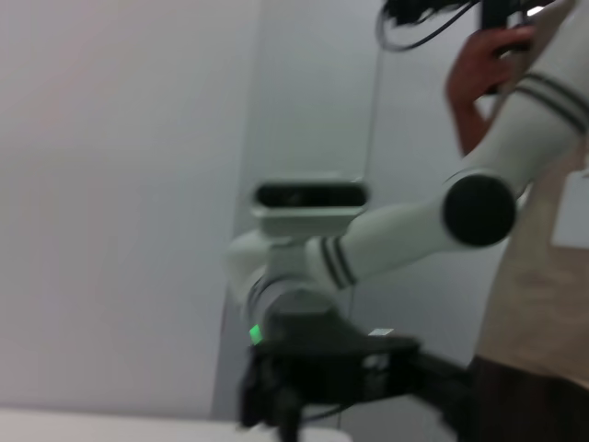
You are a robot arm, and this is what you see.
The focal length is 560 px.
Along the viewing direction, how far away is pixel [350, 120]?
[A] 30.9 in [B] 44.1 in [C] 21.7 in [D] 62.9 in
[B]
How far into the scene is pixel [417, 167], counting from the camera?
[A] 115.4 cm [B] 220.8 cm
[A]
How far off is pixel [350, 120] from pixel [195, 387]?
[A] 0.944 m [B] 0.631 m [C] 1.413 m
[B]
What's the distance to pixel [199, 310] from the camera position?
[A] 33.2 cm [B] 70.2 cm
[B]
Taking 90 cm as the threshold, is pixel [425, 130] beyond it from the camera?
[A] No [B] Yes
[B]
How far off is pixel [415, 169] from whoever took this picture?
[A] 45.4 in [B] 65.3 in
[A]
